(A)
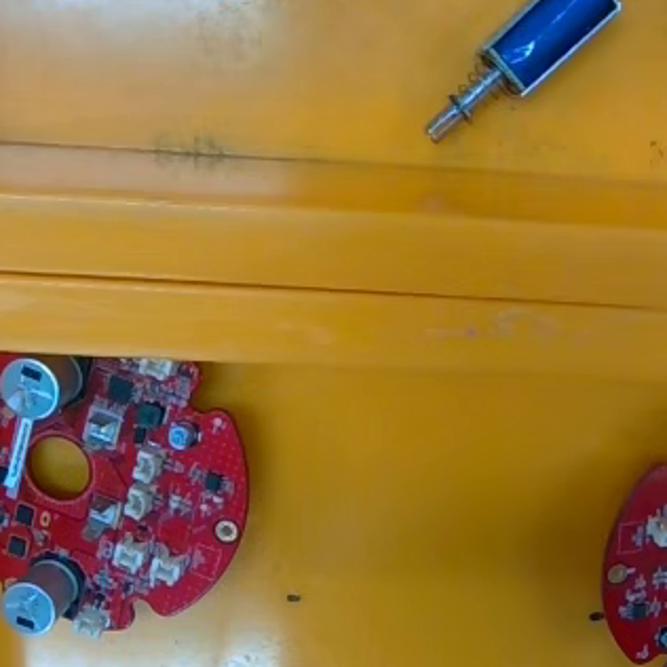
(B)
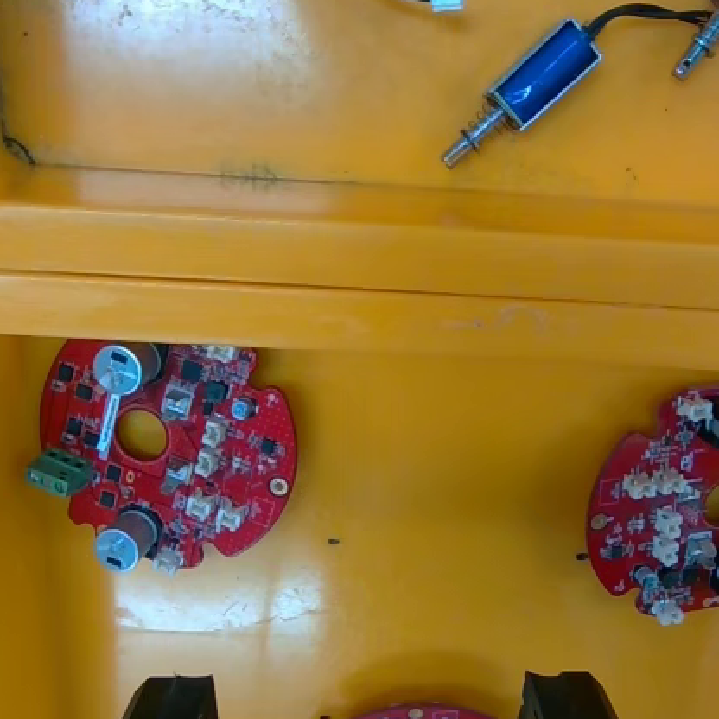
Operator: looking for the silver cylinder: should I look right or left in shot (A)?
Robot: left
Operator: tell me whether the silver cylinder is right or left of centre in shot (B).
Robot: left
